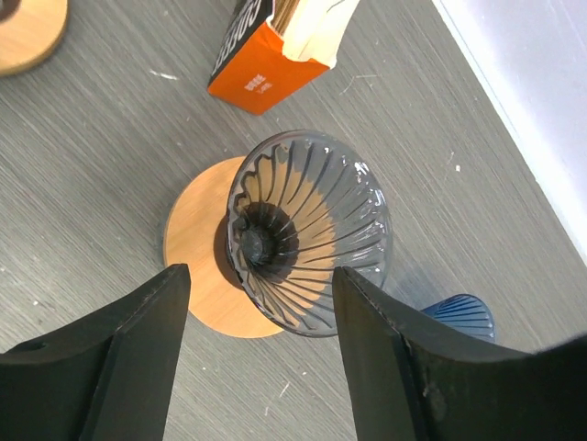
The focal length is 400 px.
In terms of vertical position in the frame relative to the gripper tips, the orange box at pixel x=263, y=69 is further up.
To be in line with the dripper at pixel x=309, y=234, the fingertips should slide 0.03 meters right.
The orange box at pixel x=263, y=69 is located 0.19 meters from the end effector's fingertips.
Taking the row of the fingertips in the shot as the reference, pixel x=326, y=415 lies below it.
